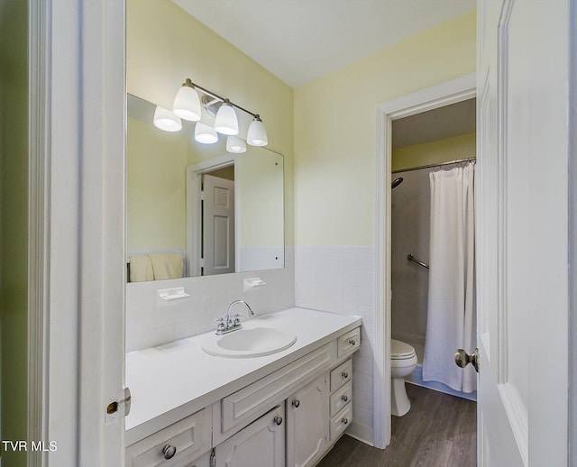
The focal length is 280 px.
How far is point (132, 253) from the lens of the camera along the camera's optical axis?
1.31 metres

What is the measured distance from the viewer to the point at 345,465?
1.62 metres

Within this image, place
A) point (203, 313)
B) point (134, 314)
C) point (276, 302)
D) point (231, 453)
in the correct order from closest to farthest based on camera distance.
point (231, 453), point (134, 314), point (203, 313), point (276, 302)

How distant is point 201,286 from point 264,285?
1.59 feet

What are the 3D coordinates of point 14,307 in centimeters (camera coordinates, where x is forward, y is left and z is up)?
(56, 55, -15)

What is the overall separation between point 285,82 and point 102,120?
6.36 feet

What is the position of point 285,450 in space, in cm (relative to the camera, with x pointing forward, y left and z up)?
(129, 1, -100)

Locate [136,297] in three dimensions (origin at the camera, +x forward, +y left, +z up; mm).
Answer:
(1287, 698, -296)

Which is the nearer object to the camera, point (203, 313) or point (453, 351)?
point (203, 313)

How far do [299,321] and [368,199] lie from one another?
0.90 meters

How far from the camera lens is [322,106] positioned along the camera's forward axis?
6.81 feet

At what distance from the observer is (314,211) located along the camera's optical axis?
210 cm

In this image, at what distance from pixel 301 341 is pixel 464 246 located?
1817 millimetres

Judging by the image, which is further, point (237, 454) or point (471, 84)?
point (471, 84)

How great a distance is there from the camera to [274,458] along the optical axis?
1234mm

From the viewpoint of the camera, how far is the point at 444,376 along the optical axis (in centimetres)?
242

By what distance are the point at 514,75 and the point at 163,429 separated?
1170mm

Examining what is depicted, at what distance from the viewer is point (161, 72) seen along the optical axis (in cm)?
141

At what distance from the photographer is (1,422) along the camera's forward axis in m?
0.65

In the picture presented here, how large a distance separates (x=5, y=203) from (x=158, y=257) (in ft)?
2.66

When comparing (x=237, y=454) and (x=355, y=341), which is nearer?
(x=237, y=454)

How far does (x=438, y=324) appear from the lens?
98.0 inches

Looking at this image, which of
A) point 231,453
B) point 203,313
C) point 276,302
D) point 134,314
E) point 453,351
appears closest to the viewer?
point 231,453
